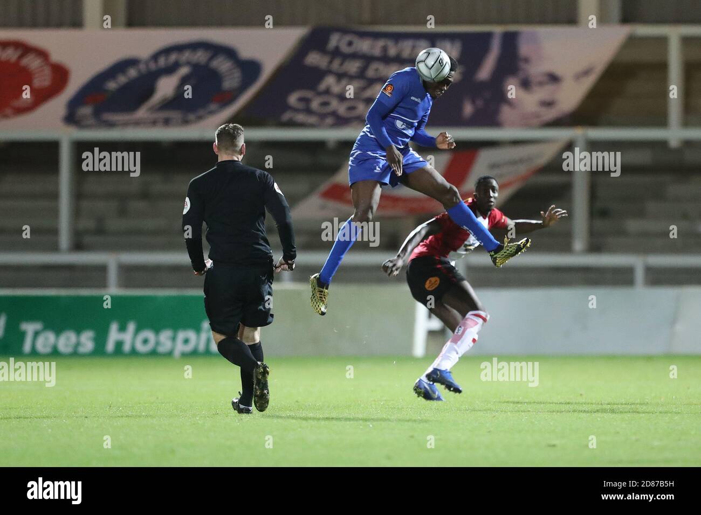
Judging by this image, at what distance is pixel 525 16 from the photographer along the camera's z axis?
21.2 metres

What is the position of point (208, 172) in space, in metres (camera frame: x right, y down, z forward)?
(-1.01, -0.61, 8.23)

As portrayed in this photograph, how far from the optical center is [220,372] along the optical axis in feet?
43.2

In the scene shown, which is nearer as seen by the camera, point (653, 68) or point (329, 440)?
point (329, 440)

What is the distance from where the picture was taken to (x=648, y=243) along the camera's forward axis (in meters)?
21.1

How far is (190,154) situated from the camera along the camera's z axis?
22.2 m

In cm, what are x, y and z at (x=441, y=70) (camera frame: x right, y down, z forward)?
(70, -143, 877)

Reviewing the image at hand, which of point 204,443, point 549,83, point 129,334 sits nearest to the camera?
point 204,443

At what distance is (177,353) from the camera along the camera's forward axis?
1562 centimetres

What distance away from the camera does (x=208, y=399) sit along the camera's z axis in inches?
382

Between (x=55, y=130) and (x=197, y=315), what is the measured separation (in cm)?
516

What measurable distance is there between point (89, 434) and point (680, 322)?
10587 mm

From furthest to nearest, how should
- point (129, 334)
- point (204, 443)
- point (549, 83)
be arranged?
1. point (549, 83)
2. point (129, 334)
3. point (204, 443)

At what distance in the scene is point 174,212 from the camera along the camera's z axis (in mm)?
21484

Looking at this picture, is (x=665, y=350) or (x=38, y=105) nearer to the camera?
(x=665, y=350)

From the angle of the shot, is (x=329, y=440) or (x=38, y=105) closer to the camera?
(x=329, y=440)

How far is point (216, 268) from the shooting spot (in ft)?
26.7

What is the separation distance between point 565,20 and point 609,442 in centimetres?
1538

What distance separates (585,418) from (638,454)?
1637 mm

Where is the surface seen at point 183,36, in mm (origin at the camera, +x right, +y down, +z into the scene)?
(-2717, -3593, 18688)

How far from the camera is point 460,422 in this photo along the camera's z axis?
305 inches

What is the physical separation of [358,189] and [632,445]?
3.12 meters

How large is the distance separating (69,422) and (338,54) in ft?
37.6
